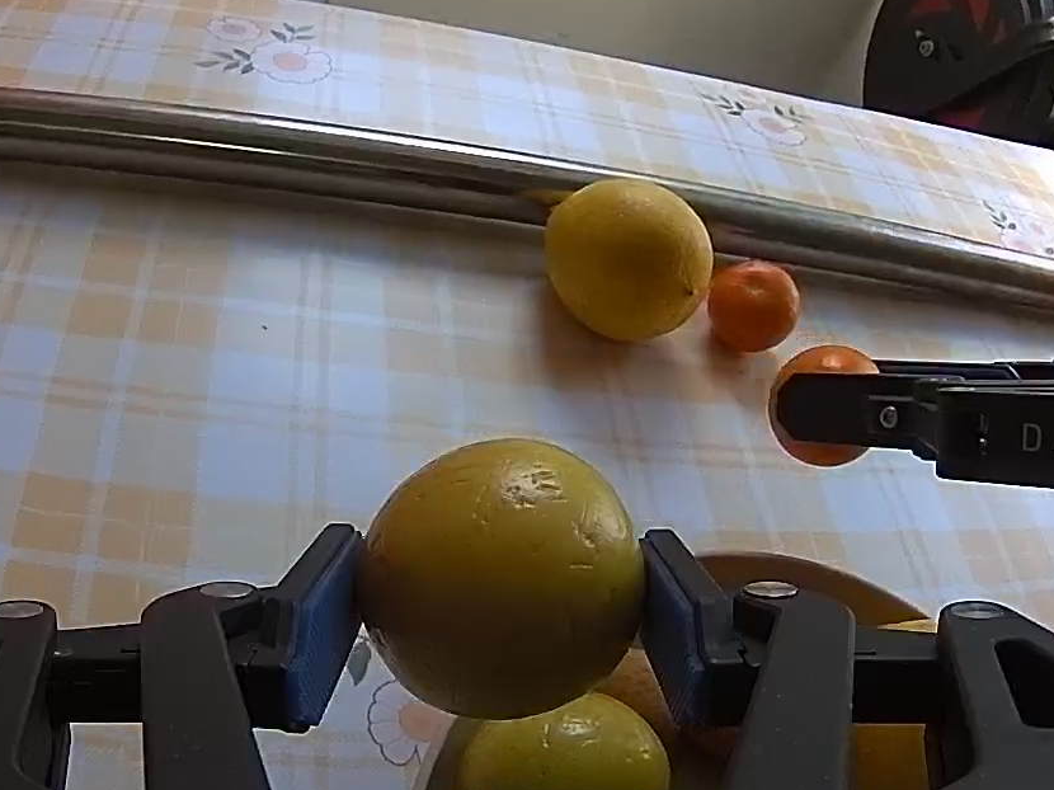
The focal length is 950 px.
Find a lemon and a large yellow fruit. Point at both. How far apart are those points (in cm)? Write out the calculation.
Lemon: pixel (627, 252), depth ≈ 31.8 cm
Large yellow fruit: pixel (500, 578), depth ≈ 12.7 cm
Difference in the image plane ≈ 7.3 cm
Depth difference = 31.8 - 12.7 = 19.1 cm
Total distance = √(difference in the image plane² + depth difference²) = √(7.3² + 19.1²) = 20.4 cm
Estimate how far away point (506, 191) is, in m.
0.36
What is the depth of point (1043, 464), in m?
0.18
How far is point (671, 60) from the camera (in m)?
1.60
